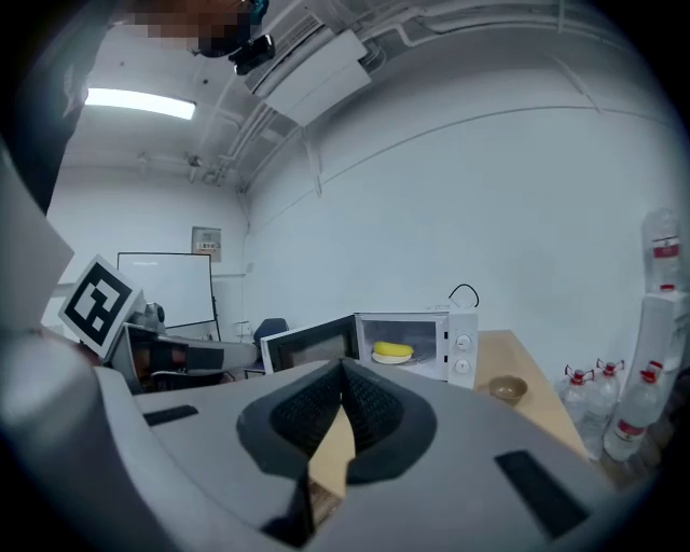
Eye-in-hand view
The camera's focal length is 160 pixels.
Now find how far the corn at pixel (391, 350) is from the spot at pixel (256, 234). approx. 7.7 ft
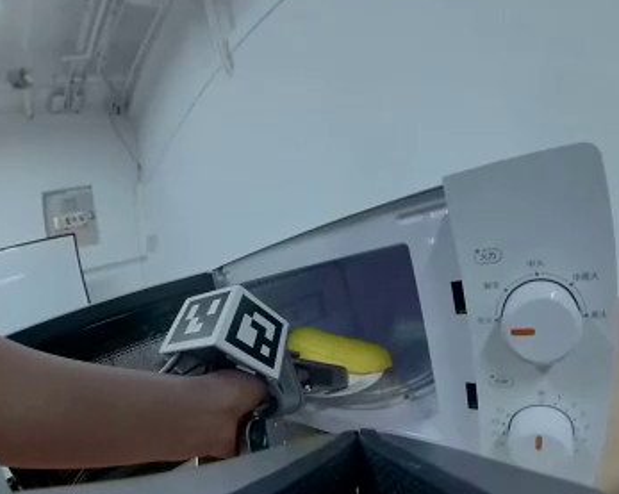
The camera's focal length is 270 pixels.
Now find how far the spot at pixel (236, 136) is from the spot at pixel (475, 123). approx. 3.3 ft
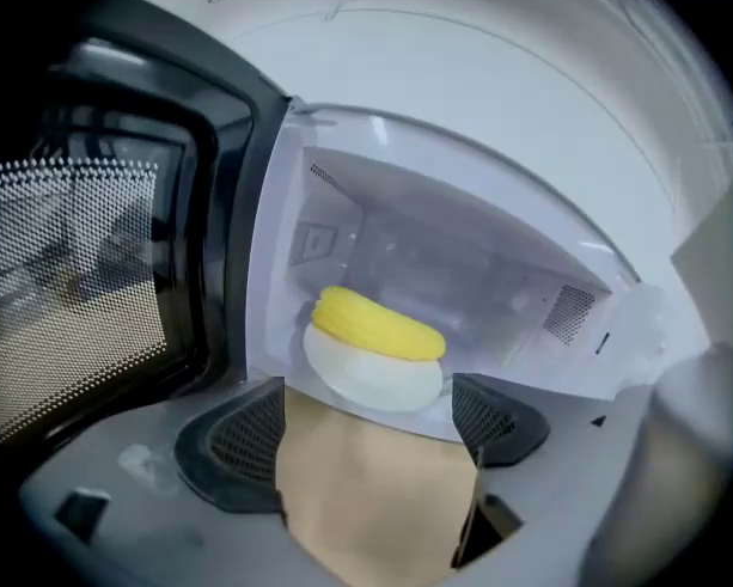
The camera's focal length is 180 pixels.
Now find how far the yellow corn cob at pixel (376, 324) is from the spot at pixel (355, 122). approx. 0.5 ft
